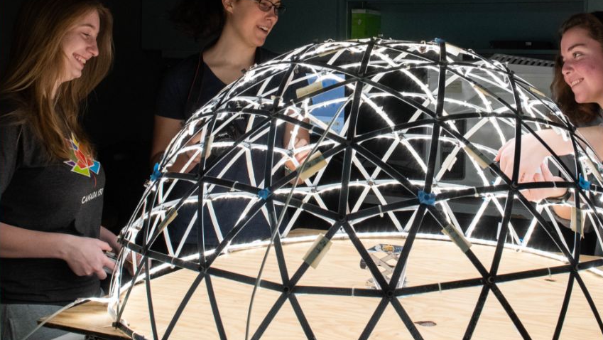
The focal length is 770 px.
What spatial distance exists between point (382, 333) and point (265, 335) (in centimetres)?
17

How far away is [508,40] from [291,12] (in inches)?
48.9

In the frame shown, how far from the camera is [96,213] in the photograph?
6.21 feet

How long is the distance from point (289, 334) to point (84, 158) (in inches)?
36.3

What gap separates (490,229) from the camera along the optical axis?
140 inches

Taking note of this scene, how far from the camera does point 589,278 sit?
1.45 m

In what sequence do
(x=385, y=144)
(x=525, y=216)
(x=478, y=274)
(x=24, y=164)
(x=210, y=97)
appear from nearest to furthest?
(x=478, y=274)
(x=24, y=164)
(x=210, y=97)
(x=525, y=216)
(x=385, y=144)

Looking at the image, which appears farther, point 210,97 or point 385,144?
point 385,144

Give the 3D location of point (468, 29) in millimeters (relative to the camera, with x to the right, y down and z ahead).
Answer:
(965, -811, 4414)

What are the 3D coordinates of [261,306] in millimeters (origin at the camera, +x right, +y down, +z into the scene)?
(-64, 216, 1235)

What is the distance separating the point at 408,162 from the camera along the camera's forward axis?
12.7 feet

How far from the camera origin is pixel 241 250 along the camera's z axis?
64.5 inches

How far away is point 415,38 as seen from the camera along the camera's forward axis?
183 inches

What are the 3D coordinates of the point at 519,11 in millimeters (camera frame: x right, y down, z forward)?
(1218, -887, 4247)

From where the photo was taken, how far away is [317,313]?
118 cm

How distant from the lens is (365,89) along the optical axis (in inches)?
94.9

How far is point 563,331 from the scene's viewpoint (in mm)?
1122

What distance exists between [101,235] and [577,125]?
1.34 m

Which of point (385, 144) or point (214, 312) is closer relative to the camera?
point (214, 312)

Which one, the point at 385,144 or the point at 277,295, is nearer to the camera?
the point at 277,295

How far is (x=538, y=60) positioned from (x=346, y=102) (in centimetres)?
272

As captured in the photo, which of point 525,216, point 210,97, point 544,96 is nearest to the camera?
point 544,96

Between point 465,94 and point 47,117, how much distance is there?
2242 mm
